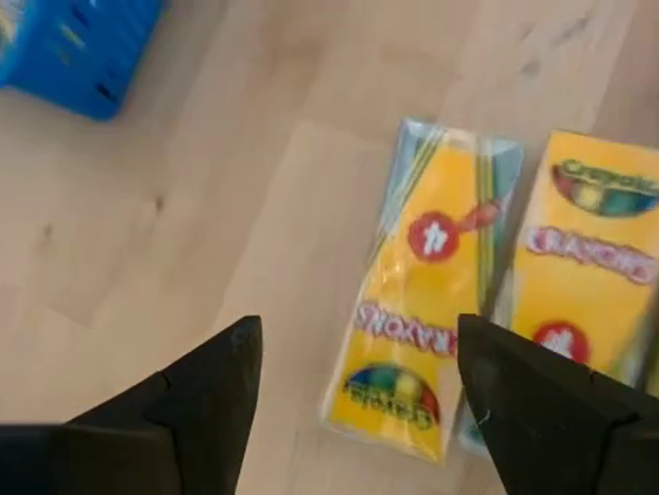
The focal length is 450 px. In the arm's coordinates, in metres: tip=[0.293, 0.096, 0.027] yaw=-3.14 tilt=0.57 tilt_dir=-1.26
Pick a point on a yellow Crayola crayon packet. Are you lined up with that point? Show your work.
Yellow Crayola crayon packet: at (396, 385)
Going straight down, the gripper lands at: (365, 330)
Gap right in the image ≈ 0.008 m
Gap up in the image ≈ -0.016 m
Image right, in the arm's axes = (cos(yaw), sin(yaw)) = (cos(-3.14), sin(-3.14)) = (-1.000, -0.002)
Image up, in the arm's axes = (-sin(yaw), cos(yaw)) = (0.002, -1.000)
Move = gap right × image right + gap up × image up = 0.008 × (-1.000, -0.002) + (-0.016) × (0.002, -1.000) = (-0.008, 0.016) m
Goal = tip + move = (0.293, 0.096) + (-0.008, 0.016) = (0.285, 0.112) m
Length of the move = √((-0.008)² + 0.016²) = 0.018 m
Lined up (within 0.02 m)? 0.018 < 0.02, so yes
